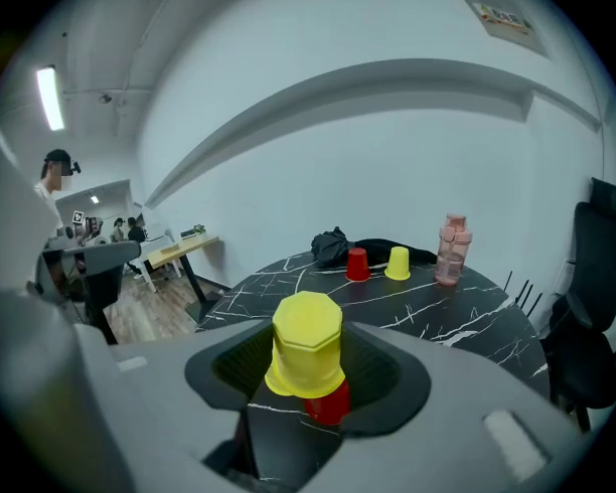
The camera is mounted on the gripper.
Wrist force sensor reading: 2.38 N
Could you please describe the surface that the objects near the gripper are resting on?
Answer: A round black table with white marble-like veins
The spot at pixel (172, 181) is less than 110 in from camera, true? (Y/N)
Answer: Y
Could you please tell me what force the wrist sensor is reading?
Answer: The wrist force sensor is reading 2.38 N.
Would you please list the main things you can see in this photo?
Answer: Gripper, cups, bottle, dark cloth or bag, round table, chair, people, wooden-topped table
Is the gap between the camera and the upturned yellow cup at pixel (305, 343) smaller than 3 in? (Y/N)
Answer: N
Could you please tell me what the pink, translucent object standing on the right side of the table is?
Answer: A pink bottle
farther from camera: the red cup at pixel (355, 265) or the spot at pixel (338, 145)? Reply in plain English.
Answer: the spot at pixel (338, 145)
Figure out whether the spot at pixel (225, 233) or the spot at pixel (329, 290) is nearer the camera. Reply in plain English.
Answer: Going with the spot at pixel (329, 290).
